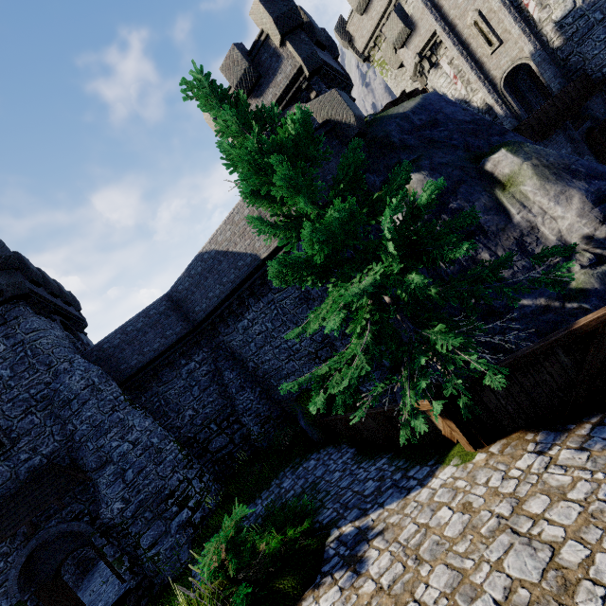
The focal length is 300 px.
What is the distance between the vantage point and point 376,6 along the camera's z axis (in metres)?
25.6

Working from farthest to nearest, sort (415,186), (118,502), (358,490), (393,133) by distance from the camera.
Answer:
1. (118,502)
2. (393,133)
3. (415,186)
4. (358,490)

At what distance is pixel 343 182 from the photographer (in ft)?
23.3

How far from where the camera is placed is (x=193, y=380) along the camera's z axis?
18.0 m

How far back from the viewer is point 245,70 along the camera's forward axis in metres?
14.5

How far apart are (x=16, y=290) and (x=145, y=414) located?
27.9 ft

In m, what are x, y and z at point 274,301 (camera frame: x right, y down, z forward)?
(-1.44, -0.07, 15.07)

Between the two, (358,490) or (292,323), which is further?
(292,323)

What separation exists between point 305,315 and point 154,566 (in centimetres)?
1291

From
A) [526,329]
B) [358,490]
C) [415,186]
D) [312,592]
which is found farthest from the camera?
[415,186]

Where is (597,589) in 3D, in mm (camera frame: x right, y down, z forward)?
(2743, 2664, 2818)

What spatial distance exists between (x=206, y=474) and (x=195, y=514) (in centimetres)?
202

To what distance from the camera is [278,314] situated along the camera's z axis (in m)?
15.3

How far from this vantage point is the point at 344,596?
171 inches

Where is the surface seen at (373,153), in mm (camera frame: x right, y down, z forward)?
(2816, -5952, 12094)

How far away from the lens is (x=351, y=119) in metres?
11.6

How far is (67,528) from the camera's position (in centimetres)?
1334

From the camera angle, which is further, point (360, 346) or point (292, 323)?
point (292, 323)

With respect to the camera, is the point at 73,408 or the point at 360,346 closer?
the point at 360,346

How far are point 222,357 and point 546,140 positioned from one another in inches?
766

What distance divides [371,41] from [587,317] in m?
33.1

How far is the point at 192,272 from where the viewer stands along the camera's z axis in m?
16.1

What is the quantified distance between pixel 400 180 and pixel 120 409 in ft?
52.4
